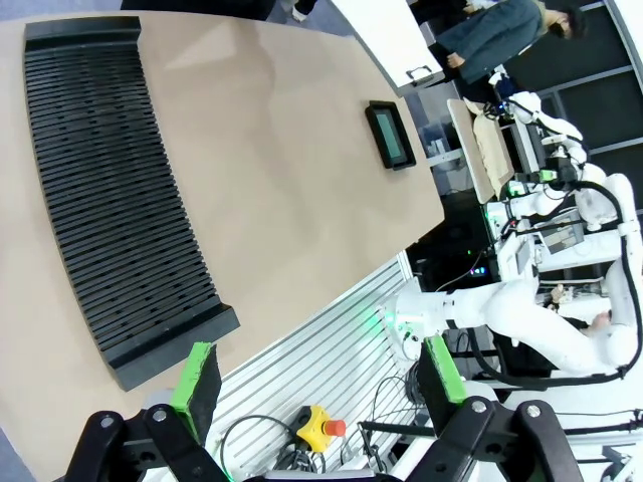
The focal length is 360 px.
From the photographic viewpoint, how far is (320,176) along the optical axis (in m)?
0.72

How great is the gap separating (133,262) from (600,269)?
5.59 m

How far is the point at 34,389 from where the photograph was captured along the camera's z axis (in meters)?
0.29

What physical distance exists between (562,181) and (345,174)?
57.2 centimetres

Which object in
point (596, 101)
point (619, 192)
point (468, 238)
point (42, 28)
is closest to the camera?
point (42, 28)

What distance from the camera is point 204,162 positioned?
0.53 metres

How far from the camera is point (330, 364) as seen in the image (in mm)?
855

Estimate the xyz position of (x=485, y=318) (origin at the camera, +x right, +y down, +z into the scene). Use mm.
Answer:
(440, 193, 895)

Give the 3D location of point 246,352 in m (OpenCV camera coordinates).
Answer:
(-0.111, 0.159, 0.523)

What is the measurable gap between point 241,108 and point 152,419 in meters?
0.59

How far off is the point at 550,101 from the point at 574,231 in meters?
2.27

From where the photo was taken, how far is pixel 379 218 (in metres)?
0.84

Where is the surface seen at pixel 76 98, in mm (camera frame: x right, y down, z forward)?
(-313, -190, 366)

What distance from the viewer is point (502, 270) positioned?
1947 millimetres

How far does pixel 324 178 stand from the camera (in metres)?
0.72

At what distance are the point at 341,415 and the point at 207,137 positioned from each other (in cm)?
71.0

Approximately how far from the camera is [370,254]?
2.588ft

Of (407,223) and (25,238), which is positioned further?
(407,223)

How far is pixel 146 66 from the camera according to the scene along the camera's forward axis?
46.7 centimetres

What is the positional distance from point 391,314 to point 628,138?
14.754 ft

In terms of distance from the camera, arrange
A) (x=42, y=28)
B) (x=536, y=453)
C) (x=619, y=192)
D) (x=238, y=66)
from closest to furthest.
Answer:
(x=536, y=453)
(x=42, y=28)
(x=238, y=66)
(x=619, y=192)

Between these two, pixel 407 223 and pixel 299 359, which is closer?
pixel 299 359

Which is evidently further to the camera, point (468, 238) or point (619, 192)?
point (468, 238)
